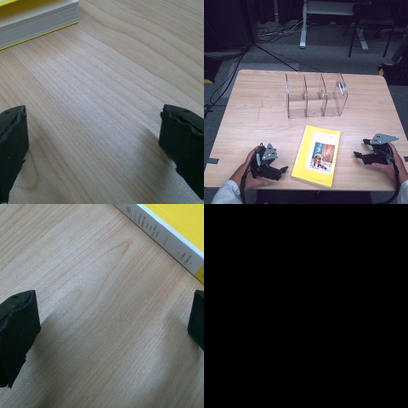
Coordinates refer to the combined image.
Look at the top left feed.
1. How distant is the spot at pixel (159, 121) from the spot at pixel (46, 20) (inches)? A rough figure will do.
About 4 inches.
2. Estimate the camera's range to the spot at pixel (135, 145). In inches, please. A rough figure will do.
It's 4 inches away.
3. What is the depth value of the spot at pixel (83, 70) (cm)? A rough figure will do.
About 13 centimeters from the camera.
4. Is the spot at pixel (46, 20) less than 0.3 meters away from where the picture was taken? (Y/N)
Y
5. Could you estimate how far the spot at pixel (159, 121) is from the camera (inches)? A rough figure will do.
Close to 5 inches.
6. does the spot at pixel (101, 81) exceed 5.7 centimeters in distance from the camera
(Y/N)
Y
